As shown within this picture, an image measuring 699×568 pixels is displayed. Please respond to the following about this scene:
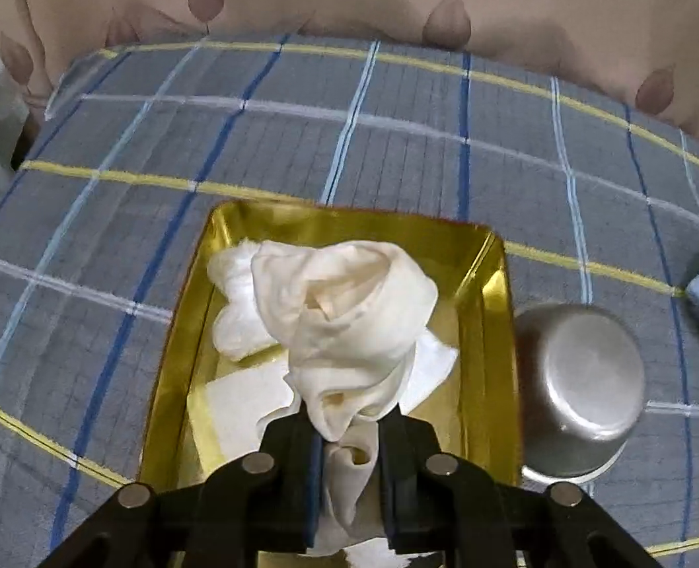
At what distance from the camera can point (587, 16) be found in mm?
308

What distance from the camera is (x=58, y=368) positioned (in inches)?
8.49

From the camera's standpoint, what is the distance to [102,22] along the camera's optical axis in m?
0.379

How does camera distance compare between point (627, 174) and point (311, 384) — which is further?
point (627, 174)

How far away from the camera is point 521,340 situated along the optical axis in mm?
223

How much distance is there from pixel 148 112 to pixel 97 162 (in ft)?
0.246

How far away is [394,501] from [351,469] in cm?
2.1

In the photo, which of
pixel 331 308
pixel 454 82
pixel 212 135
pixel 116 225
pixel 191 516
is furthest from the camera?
pixel 454 82

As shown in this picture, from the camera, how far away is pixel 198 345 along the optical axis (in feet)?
0.710

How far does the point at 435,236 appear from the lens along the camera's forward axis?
242 millimetres

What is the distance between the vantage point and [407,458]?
79 mm

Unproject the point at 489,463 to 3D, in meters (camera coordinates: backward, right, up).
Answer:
(-0.188, 0.073, -0.094)

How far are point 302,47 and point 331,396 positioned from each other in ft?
1.378

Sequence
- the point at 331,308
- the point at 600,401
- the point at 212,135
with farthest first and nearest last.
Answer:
the point at 212,135, the point at 600,401, the point at 331,308

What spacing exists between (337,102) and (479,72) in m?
0.168

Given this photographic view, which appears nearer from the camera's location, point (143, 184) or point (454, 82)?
point (143, 184)

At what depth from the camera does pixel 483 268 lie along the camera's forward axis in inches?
9.37

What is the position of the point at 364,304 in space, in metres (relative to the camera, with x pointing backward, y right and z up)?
(-0.083, 0.003, -0.004)

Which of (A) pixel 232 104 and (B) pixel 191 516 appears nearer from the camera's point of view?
(B) pixel 191 516

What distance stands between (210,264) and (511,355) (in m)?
0.172

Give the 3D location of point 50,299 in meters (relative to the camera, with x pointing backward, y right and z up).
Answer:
(-0.239, -0.219, -0.013)

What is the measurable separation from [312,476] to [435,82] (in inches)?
15.65

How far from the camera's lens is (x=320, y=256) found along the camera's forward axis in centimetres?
8.9
